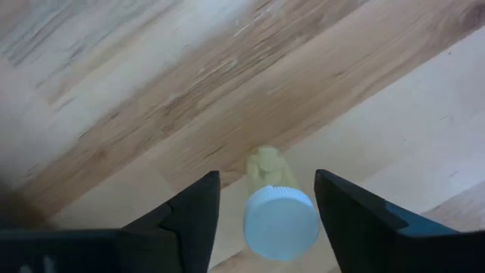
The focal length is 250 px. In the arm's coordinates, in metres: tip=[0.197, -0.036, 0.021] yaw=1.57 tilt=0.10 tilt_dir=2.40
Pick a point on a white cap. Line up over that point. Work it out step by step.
White cap: at (282, 222)
Where the gripper would land: (267, 181)
Offset right in the picture ≈ 0.001 m
Offset up in the picture ≈ -0.002 m
Picture right, in the arm's axes = (cos(yaw), sin(yaw)) = (cos(1.57), sin(1.57)) = (0.001, 1.000)
Picture up, in the arm's axes = (-sin(yaw), cos(yaw)) = (-1.000, 0.001)
Move = offset right * picture right + offset up * picture up = 0.001 * (0.001, 1.000) + (-0.002) * (-1.000, 0.001) = (0.002, 0.001) m
Goal = tip + move = (0.197, -0.036) + (0.002, 0.001) = (0.199, -0.035) m
Length of the move = sqrt(0.002^2 + 0.001^2) = 0.002 m
Lined up before the move (within 0.02 m)? 0.002 < 0.02, so yes
